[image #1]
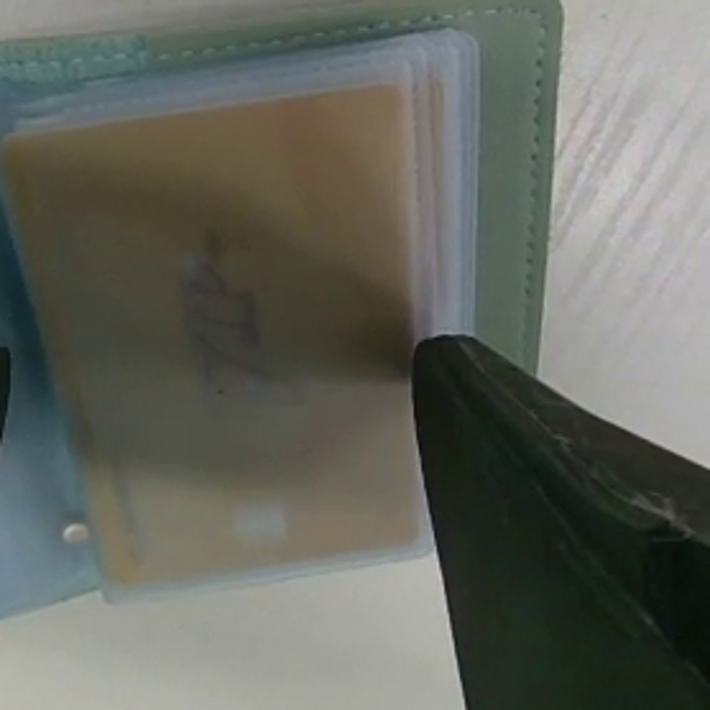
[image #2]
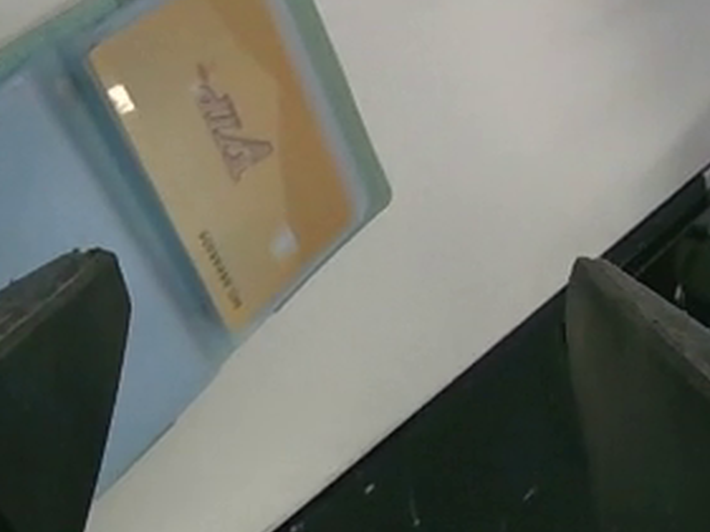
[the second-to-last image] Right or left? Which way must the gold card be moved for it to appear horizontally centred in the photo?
right

